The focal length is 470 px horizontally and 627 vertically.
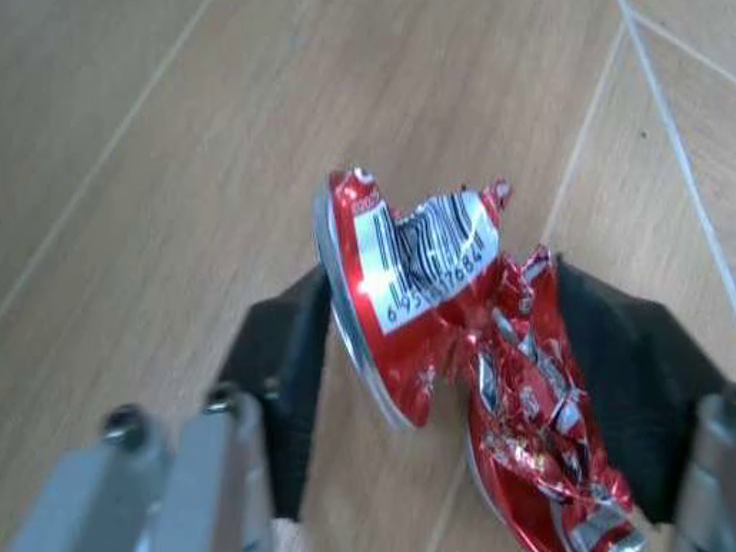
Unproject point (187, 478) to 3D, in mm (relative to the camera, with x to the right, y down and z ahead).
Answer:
(-27, 23, 70)

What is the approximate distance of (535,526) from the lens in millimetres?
130

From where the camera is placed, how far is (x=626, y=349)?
0.319ft

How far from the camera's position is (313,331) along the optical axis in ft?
0.360

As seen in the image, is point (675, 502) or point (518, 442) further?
point (518, 442)

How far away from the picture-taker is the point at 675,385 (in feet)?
0.272

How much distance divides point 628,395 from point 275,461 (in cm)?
7.6

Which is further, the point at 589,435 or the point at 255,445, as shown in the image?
the point at 589,435

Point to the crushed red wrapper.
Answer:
(476,382)

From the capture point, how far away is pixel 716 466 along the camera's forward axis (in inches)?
2.99

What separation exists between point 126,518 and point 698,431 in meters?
0.100

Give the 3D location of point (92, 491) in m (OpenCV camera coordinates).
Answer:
(-0.041, 0.024, 0.071)

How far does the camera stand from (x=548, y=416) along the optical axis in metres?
0.131

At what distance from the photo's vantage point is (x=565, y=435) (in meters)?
0.130

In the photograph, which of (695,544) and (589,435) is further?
(589,435)

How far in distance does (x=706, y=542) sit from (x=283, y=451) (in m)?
0.079

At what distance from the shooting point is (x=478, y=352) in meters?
0.135
